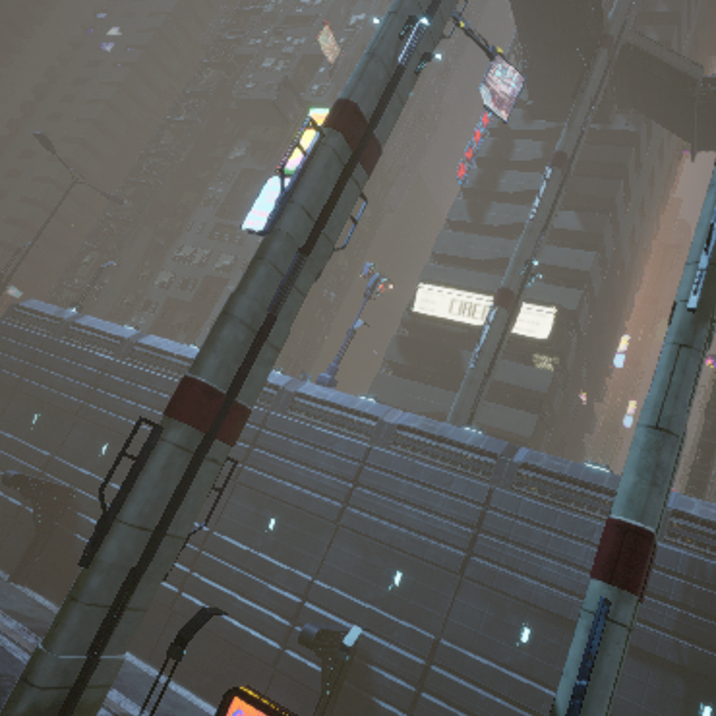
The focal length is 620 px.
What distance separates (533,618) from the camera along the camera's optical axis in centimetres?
2184

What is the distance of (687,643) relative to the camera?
62.8 feet

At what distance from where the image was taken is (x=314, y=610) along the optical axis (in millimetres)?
25619

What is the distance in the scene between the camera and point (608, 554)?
1007cm

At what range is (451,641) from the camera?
23041 millimetres

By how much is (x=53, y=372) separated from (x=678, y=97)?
4104 cm

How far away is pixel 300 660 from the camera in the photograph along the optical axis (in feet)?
82.0

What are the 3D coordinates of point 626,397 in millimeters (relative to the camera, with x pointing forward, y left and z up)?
(72263, -33271, -4860)

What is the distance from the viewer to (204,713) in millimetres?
24986

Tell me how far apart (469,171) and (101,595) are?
40839mm

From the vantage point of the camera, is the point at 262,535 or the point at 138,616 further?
the point at 262,535

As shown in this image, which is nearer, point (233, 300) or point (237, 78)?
point (233, 300)

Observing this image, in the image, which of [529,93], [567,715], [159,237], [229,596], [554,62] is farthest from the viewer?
[159,237]

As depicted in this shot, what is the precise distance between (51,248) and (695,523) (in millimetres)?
77674

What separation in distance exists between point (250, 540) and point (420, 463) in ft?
28.2

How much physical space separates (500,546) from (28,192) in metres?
75.3

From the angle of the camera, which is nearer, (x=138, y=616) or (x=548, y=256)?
(x=138, y=616)

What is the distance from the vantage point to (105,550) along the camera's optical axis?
48.8ft

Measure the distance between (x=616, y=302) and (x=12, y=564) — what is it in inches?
1703

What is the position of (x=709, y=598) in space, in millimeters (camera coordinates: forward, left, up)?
(19312, -11867, -8117)

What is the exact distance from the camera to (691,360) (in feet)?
35.7

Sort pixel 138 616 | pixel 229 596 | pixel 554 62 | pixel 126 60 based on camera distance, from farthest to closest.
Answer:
pixel 126 60 → pixel 554 62 → pixel 229 596 → pixel 138 616

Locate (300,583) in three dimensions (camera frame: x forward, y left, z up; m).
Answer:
(26.41, 2.17, -9.39)
